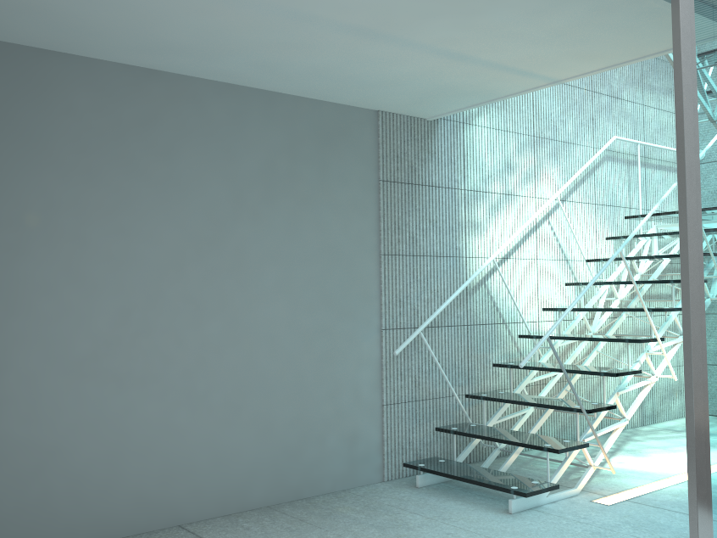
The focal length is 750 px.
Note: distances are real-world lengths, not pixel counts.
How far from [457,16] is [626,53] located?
89 centimetres

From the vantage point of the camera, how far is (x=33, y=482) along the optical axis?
2.97 meters

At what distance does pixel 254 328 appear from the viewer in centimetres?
359

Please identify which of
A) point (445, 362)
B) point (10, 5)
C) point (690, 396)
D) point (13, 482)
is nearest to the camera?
point (690, 396)

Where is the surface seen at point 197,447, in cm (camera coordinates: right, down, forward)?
(-72, 80, 339)

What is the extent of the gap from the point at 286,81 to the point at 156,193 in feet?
2.63

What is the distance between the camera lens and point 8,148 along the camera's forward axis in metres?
2.96

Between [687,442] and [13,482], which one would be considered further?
[13,482]

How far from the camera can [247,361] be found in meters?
3.56

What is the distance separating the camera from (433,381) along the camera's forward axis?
426cm

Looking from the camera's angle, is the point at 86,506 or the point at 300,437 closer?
the point at 86,506

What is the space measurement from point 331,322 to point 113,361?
3.70 feet

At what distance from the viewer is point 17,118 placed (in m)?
2.98

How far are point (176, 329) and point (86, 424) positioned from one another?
1.76ft

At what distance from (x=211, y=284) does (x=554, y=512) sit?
6.13ft

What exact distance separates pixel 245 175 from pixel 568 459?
207 centimetres

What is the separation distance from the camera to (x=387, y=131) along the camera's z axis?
13.5 ft

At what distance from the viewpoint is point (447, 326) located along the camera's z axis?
4.36 m

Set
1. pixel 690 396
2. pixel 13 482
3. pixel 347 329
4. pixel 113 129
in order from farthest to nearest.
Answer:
pixel 347 329, pixel 113 129, pixel 13 482, pixel 690 396

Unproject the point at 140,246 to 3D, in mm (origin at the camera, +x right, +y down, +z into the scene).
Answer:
(-940, -97, 3264)

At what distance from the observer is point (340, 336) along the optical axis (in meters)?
3.89

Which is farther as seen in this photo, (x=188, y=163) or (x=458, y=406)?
(x=458, y=406)

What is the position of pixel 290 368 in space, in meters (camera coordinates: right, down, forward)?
(-0.33, 0.49, 3.70)
